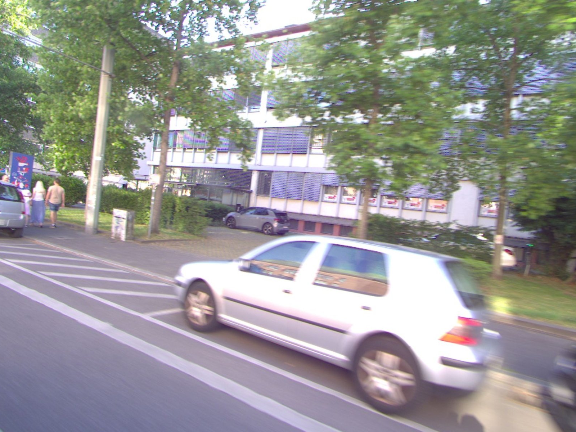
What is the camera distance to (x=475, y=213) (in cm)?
2044

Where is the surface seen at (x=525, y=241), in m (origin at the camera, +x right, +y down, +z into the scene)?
(12.85, 1.32, 19.13)

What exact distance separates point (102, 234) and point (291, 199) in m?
15.7

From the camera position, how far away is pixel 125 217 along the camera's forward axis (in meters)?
12.3

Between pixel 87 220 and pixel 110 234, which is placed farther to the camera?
pixel 87 220

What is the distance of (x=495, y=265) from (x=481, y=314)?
35.0 ft

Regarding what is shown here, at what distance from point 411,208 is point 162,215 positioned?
14846 mm

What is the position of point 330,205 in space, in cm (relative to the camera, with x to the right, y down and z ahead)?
(306, -72, 2543)

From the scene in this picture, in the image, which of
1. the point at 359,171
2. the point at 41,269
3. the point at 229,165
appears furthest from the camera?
the point at 229,165

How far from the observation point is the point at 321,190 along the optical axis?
84.3 ft

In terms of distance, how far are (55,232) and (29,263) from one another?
5.89 metres

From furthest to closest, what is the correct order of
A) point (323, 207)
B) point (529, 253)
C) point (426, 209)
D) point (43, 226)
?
point (323, 207), point (426, 209), point (529, 253), point (43, 226)

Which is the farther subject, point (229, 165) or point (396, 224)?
point (229, 165)

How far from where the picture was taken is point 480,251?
14.1 meters

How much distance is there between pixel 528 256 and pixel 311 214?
13727 mm

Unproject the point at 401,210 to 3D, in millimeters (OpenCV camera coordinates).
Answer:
(7235, -330, 22662)

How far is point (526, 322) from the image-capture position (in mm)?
6490

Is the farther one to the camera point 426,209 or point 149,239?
point 426,209

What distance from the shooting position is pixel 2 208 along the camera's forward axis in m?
10.2

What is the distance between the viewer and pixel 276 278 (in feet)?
12.6

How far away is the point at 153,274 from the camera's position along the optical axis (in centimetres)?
794

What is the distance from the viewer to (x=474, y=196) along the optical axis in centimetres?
2053

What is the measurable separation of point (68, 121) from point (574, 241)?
67.3ft
